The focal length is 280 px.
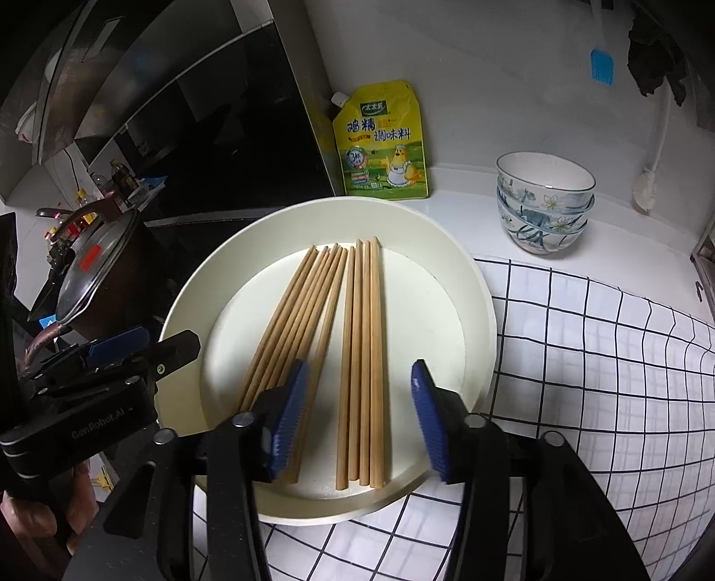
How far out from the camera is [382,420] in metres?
0.190

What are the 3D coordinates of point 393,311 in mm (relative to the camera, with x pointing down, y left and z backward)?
(6, -31, -248)

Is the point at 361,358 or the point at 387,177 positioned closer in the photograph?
the point at 361,358

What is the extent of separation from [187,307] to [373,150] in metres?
0.311

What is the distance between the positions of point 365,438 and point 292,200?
0.355 m

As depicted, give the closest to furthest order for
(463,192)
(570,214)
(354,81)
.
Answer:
(570,214)
(354,81)
(463,192)

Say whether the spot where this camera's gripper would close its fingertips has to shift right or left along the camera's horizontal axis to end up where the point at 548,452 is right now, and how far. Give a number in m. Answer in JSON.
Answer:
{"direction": "right", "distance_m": 0.053}

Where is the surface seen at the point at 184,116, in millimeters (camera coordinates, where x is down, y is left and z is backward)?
(-308, 286, -300)

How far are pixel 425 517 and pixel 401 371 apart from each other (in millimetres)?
124

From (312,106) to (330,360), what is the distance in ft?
0.983

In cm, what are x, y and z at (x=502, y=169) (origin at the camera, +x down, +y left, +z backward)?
(-13.8, -14.6, -22.8)

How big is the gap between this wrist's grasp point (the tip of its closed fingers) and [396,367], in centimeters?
9.4

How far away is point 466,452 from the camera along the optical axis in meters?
0.065

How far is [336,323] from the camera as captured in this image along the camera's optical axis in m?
0.252

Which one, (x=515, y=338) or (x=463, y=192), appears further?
(x=463, y=192)

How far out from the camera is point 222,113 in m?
0.288

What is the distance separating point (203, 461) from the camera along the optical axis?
0.061m

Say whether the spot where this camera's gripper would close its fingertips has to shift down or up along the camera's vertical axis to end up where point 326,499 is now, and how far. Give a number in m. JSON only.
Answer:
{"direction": "down", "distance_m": 0.105}

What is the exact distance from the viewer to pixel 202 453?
6.3 cm

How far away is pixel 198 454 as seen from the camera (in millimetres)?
62

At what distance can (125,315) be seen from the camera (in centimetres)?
23.5

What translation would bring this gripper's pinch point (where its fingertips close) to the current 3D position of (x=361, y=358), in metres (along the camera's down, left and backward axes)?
(0.008, -0.001, -0.096)

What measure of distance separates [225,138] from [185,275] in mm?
217

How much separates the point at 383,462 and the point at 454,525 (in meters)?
0.084

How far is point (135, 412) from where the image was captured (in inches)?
2.92

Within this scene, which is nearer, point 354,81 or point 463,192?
point 354,81

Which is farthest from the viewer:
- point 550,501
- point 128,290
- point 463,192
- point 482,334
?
point 463,192
